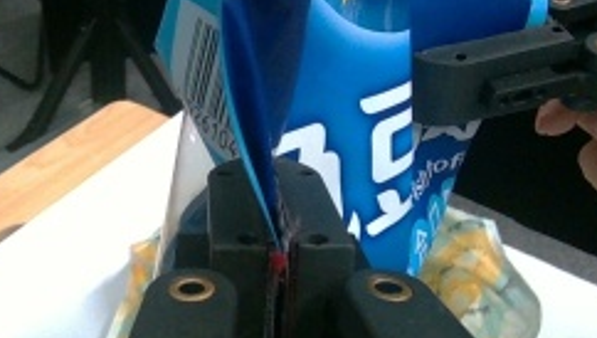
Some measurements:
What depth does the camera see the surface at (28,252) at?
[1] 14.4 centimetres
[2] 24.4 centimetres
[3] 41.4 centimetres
[3]
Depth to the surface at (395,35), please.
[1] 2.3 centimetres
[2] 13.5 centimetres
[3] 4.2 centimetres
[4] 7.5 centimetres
[2]
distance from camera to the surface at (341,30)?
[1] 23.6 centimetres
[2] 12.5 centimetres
[2]
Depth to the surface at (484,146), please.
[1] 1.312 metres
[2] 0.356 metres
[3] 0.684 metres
[1]
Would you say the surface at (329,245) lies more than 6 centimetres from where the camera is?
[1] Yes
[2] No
[1]
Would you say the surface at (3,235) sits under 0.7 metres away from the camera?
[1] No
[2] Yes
[2]
